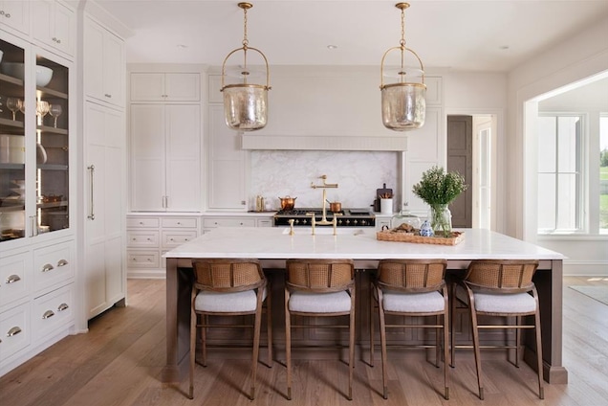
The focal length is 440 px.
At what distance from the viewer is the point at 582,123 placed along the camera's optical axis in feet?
20.1

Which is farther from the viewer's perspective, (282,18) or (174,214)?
(174,214)

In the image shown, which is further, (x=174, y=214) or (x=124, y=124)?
(x=174, y=214)

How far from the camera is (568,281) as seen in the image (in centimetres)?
583

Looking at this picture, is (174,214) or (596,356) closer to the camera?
(596,356)

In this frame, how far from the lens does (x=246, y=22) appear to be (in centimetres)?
416

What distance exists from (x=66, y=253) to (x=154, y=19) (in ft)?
7.66

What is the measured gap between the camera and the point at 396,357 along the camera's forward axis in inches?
126

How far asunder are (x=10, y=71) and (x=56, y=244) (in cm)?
132

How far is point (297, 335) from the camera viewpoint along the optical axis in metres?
3.19

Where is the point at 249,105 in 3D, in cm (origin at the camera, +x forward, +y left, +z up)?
(304, 37, 67)

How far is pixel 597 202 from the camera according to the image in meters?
6.13

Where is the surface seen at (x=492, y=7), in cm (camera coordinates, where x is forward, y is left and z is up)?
(392, -169, 175)

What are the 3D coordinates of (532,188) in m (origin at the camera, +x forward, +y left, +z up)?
(5.82, -3.03, 0.20)

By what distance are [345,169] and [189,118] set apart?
229cm

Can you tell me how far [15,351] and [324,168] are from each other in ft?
14.2

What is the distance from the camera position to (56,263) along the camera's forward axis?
348 cm

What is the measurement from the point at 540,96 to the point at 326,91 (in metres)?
2.67

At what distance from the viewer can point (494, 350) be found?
3.20 metres

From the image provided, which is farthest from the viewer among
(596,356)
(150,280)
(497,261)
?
(150,280)

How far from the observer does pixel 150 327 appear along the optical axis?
3.93m

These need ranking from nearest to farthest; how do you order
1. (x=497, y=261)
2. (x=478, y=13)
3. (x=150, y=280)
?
(x=497, y=261) < (x=478, y=13) < (x=150, y=280)

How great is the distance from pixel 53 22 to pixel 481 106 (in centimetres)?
530
